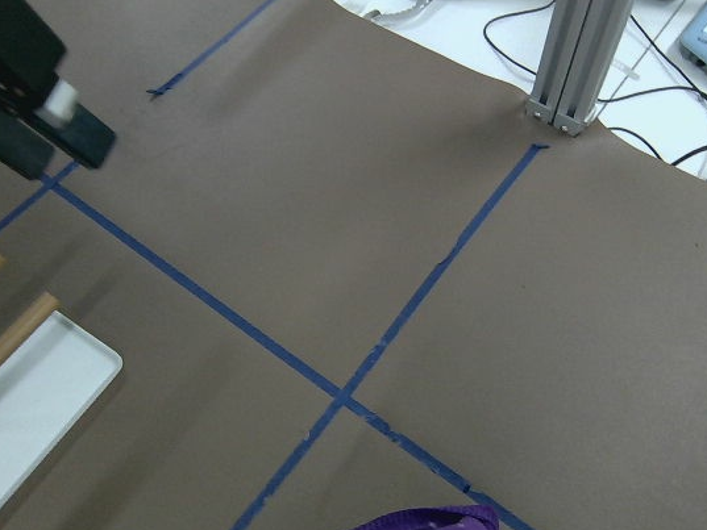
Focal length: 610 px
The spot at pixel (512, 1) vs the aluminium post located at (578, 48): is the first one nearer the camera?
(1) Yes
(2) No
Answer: 2
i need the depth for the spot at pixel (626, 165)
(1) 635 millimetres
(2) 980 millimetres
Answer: 1
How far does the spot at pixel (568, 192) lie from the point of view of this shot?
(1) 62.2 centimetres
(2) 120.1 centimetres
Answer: 1
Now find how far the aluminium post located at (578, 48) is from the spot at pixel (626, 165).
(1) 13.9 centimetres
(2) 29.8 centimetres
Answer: 1
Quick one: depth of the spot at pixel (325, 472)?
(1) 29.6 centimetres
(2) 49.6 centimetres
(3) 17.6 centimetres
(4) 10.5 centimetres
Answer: 2
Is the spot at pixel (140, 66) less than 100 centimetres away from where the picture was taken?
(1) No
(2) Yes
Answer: 2
